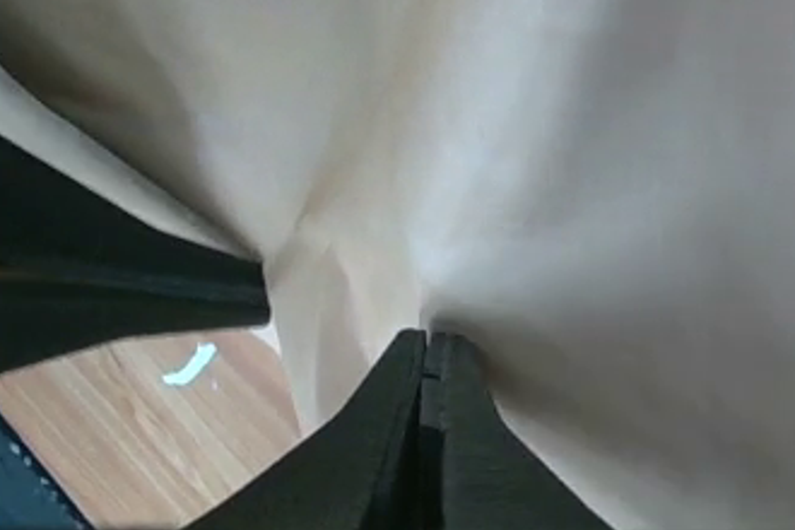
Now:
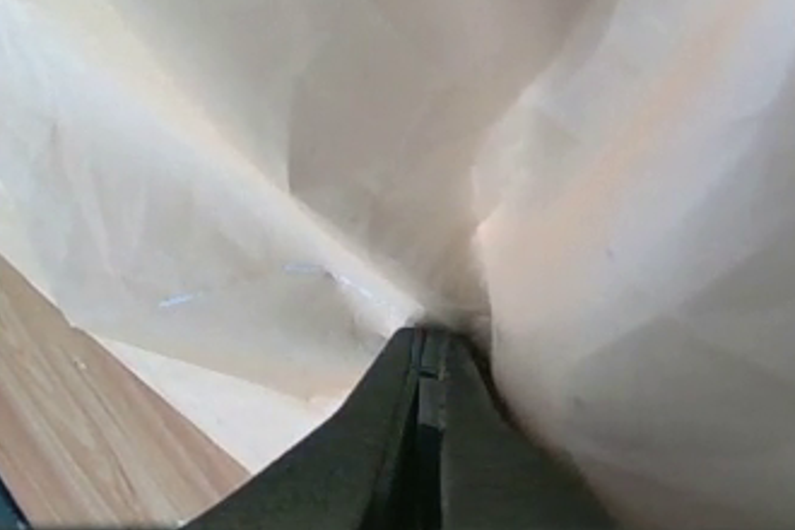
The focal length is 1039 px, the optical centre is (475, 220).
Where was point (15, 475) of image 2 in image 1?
[6, 393]
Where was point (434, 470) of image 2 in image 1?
on the gripper
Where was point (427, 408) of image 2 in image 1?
on the gripper
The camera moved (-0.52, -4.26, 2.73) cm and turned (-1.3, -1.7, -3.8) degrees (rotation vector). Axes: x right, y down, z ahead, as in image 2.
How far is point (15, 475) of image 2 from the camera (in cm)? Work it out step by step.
Match in image 1: (6, 393)
Lens distortion: small
Without the rotation = (6, 393) rotated by (1.3, 1.7, 3.8) degrees = (35, 337)
Shift in y = 337 - 475 = -138 px
Pixels from centre = 337 - 220 = 117 px
Depth = (focal length · move down - pixels from centre · move ahead) / shift = (1039 · (-4.26) - 117 · 2.73) / (-138) = (-4426.14 - 319.41) / (-138) = -4745.55 / (-138) = 34.4 cm
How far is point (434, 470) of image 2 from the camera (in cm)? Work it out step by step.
Match in image 1: it moves with the camera, so can't triangulate
Depth by eye ≈ 9.5 cm
